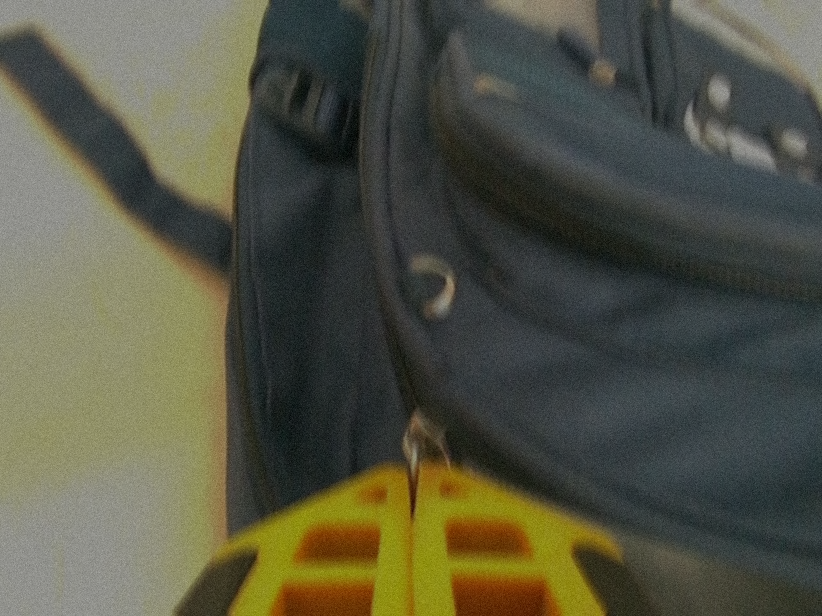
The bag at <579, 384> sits 1.5 inches from the gripper's fingertips.
